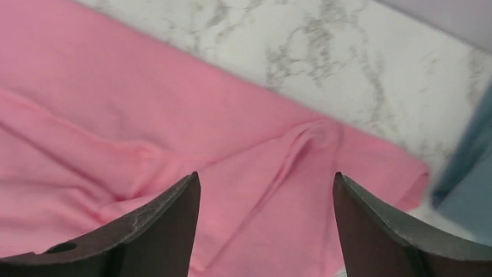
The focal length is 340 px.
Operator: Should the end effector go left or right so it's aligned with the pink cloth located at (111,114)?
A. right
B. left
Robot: B.
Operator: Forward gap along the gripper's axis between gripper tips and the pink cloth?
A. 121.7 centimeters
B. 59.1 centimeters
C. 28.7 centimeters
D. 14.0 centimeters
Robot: D.
